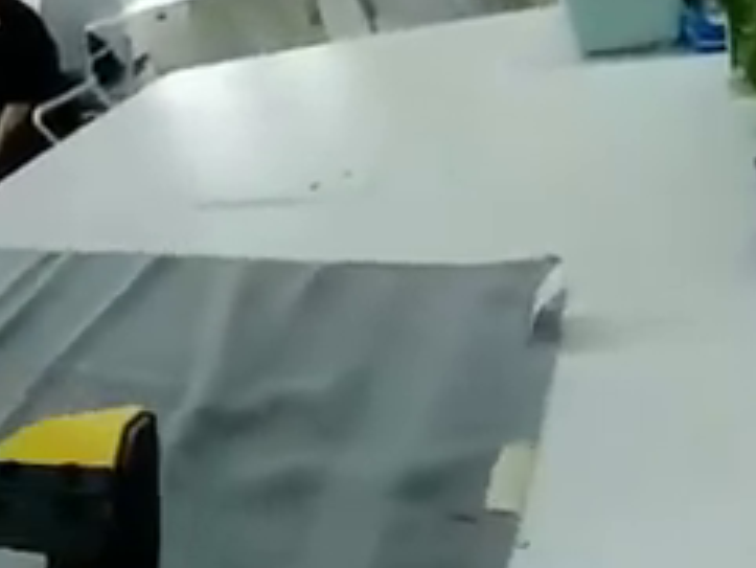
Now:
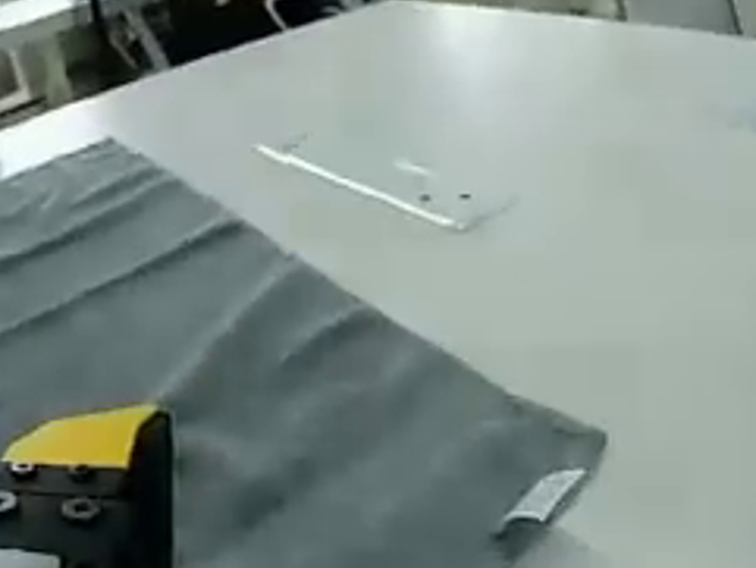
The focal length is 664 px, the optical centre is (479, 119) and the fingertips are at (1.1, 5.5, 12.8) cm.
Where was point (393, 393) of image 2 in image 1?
[397, 295]
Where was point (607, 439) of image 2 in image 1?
[559, 258]
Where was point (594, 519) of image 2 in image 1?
[590, 301]
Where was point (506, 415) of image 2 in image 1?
[484, 275]
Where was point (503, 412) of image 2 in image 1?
[480, 274]
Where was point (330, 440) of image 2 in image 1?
[373, 340]
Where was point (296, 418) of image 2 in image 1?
[331, 342]
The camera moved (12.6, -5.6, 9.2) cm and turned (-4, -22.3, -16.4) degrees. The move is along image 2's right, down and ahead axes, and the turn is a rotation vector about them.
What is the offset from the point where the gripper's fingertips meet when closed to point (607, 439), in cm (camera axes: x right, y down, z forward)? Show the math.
In image 1: (559, 258)
Lens distortion: noticeable, but triangulation still works here
With the camera's turn undone = (559, 258) rotated by (4, 22.3, 16.4) degrees = (799, 282)
Disparity in x = 799 - 607 = 192 px
Pixels from centre = 799 - 479 = 320 px
Depth = (focal length * move right - pixels from centre * move ahead) / disparity = (664 * 12.6 - 320 * 9.2) / 192 = (8366.4 - 2944) / 192 = 5422.4 / 192 = 28.2 cm
Right of the camera: about 6.1 cm
Down from the camera: about 15.0 cm
From the fingertips = (right, down, depth) - fingertips = (6.1, 15.0, 28.2) - (1.1, 5.5, 12.8) = (5.0, 9.5, 15.4) cm
Between the fingers? no
